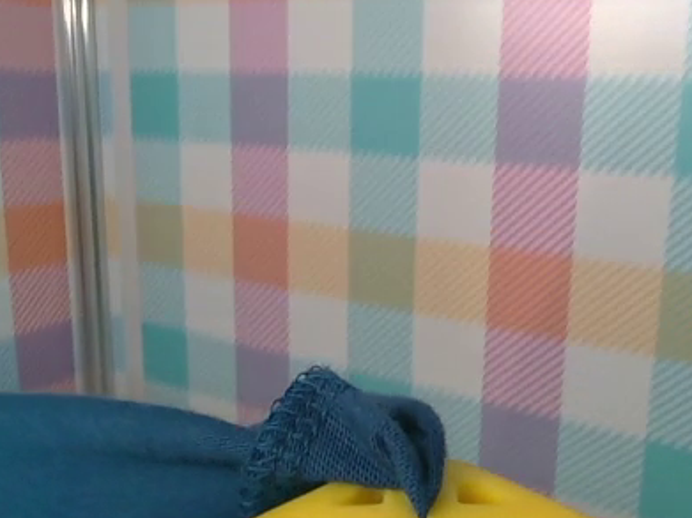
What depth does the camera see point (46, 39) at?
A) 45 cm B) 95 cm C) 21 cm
B
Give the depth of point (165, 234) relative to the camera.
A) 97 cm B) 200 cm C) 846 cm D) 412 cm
A
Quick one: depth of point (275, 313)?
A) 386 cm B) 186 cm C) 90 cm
C
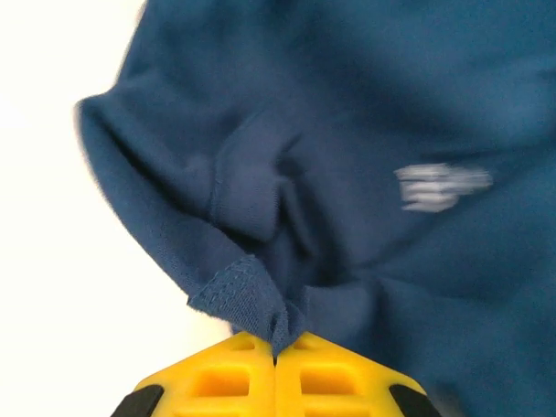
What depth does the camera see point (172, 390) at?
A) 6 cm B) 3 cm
A
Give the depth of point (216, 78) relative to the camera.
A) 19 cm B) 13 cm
A
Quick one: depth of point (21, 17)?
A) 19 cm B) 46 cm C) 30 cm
A
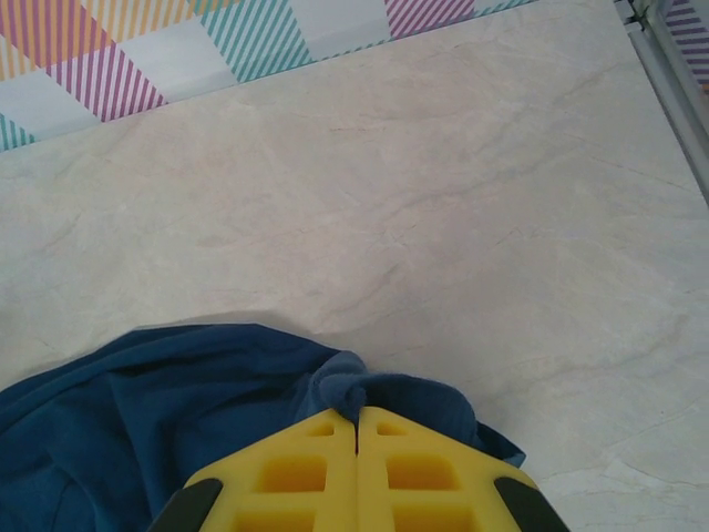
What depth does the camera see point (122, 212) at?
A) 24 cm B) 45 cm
B
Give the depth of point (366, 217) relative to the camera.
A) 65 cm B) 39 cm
B
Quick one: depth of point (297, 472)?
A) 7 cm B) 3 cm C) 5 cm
A
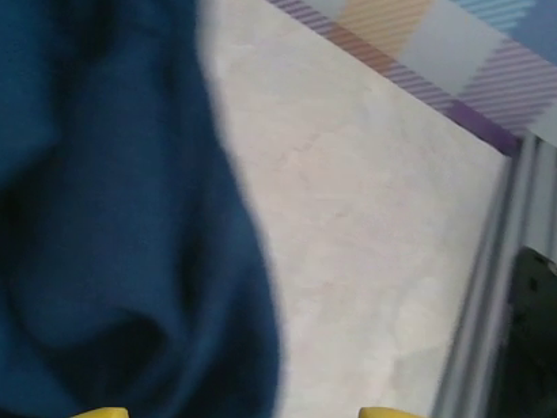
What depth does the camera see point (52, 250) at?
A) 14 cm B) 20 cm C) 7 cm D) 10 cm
D
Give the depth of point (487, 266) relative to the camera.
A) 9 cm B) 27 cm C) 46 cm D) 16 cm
C
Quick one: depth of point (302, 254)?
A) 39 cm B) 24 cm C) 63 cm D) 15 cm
A
